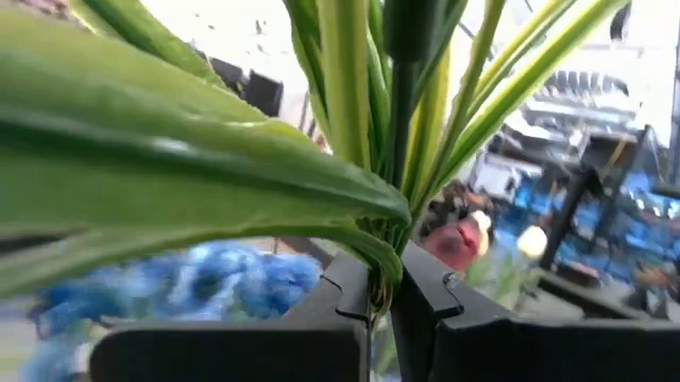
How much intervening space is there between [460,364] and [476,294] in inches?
0.83

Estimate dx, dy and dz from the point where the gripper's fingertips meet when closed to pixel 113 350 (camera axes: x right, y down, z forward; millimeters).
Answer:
(-33, -3, -75)

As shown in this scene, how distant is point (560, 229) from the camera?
1203mm

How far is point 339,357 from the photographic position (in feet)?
0.11

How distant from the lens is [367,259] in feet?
0.27

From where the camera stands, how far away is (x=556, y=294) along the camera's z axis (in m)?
1.18

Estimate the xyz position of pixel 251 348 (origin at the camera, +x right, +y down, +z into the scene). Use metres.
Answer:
(-0.009, 0.015, 0.034)

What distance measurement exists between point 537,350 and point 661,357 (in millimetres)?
13

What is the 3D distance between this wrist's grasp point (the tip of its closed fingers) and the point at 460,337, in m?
0.06

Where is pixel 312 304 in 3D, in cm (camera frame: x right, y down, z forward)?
(-0.6, 2.0, 6.4)

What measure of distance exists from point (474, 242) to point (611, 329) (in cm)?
36.9

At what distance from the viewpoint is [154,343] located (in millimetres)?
34

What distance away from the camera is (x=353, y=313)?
0.197 ft

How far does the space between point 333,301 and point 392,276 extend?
0.070 feet

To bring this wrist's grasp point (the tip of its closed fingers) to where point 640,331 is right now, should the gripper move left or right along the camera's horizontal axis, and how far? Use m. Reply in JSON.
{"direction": "right", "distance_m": 0.020}

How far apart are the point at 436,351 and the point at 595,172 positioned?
4.574 feet

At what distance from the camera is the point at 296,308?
6.3 centimetres

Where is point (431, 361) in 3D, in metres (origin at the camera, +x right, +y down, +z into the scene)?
(0.016, 0.029, 0.060)

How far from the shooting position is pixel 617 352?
0.112 feet

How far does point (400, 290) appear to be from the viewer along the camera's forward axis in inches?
3.12
